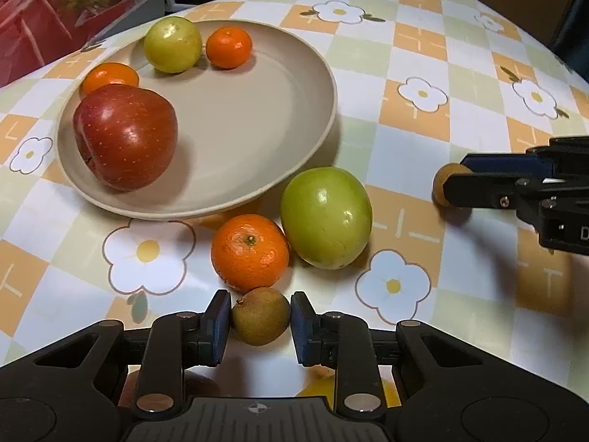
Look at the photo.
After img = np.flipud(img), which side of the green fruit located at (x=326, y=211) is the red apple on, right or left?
left
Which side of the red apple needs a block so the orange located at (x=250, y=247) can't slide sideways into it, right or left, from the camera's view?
right
